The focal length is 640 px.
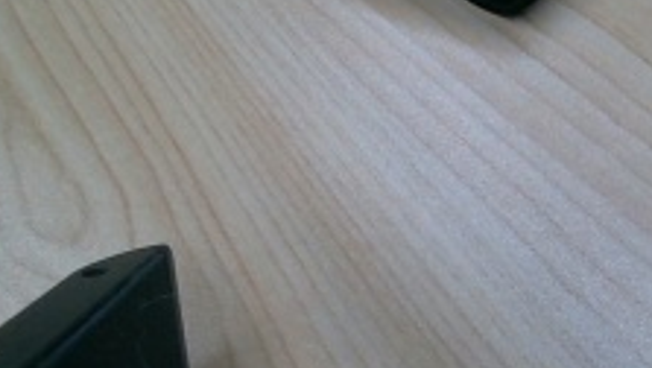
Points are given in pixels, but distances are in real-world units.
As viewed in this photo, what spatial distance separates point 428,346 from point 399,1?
0.073 m

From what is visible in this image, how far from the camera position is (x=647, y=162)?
0.348 feet

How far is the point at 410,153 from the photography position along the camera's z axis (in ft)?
0.375

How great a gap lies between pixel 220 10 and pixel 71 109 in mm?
35

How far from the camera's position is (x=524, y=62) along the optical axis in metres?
0.121

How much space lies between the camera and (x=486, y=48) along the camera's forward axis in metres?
0.124

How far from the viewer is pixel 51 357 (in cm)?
6.1

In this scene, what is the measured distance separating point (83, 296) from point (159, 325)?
0.010 m

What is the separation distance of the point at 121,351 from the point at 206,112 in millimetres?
63

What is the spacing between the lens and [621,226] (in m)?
0.101

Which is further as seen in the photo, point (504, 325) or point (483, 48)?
point (483, 48)

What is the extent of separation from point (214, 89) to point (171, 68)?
0.011 m

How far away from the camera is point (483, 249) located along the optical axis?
10.3cm

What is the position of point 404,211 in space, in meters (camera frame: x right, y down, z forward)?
(0.014, 0.005, 0.108)

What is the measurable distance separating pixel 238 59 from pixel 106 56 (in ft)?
0.086

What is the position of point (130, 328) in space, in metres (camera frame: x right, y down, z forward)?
(-0.021, 0.016, 0.072)

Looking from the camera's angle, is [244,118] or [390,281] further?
[244,118]

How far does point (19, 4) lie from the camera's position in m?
0.147

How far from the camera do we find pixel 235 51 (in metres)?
0.132

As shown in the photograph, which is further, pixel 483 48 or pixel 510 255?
pixel 483 48

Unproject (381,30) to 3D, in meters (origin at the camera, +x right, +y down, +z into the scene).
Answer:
(0.012, -0.031, 0.130)
